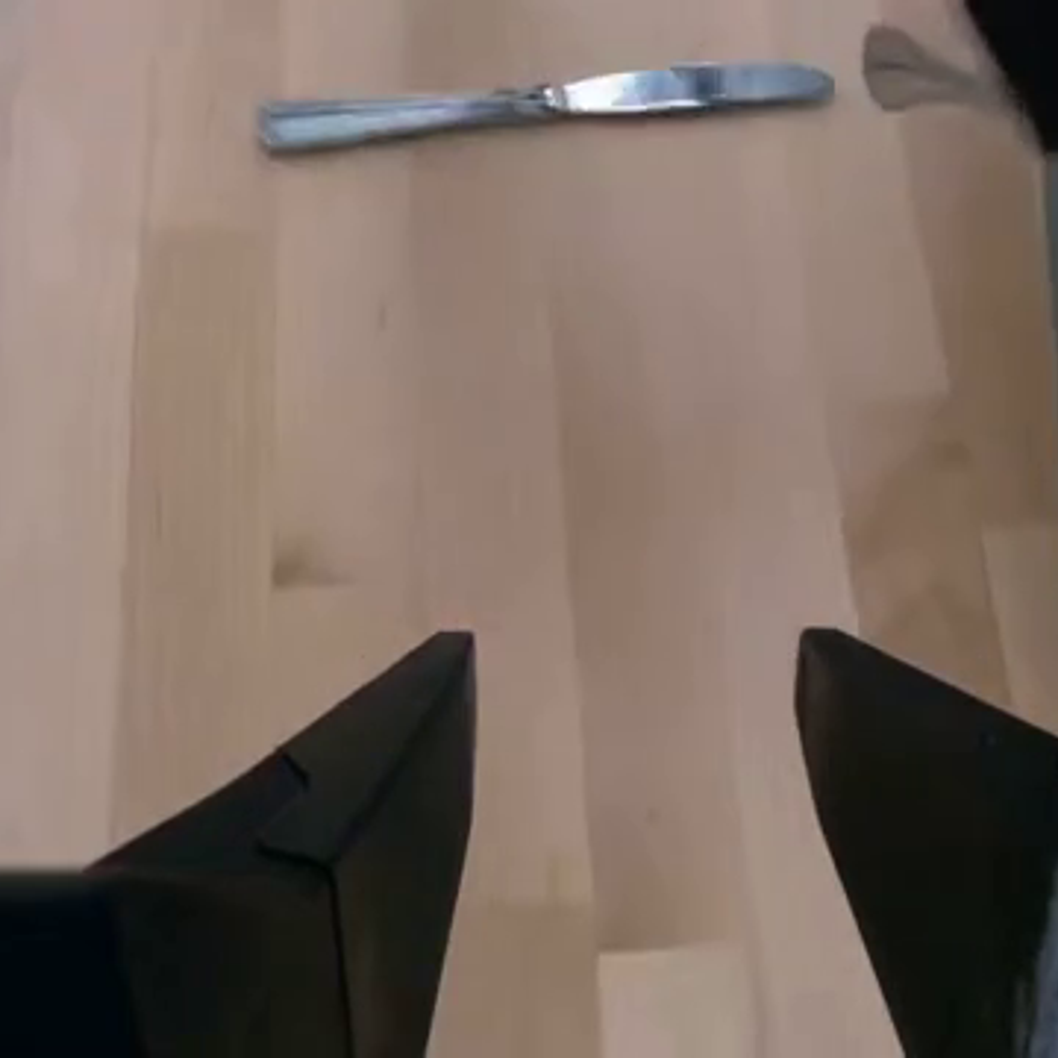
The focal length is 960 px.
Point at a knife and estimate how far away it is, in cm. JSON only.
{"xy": [700, 86], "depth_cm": 36.1}
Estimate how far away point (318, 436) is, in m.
0.32
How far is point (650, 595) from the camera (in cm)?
31.1
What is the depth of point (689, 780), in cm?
29.6
